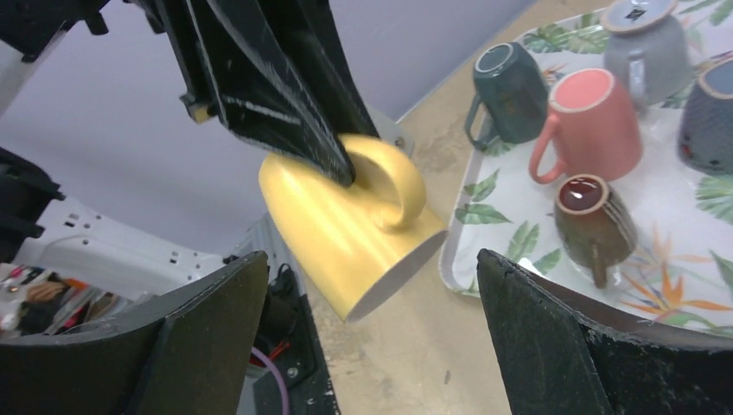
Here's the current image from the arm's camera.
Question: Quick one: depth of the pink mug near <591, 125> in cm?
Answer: 35.3 cm

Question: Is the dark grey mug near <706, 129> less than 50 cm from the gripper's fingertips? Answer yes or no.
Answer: yes

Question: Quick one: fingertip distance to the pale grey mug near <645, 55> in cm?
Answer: 41.1 cm

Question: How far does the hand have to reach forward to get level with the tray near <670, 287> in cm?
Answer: 9.1 cm

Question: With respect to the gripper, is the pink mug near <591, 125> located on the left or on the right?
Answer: right

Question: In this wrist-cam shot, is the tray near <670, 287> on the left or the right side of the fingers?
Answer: right

